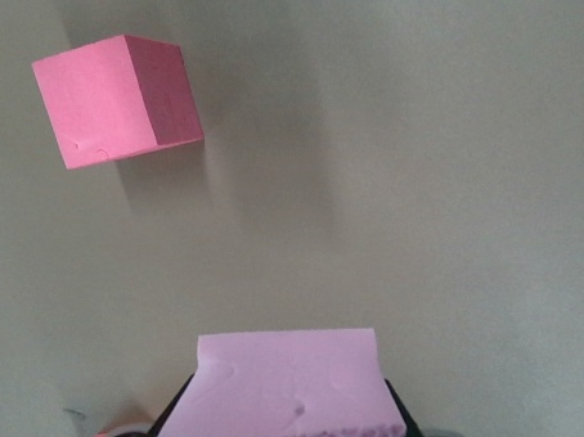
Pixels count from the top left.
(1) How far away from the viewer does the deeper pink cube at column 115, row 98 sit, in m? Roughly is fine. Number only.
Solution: 0.26
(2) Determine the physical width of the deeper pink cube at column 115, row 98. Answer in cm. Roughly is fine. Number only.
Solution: 8
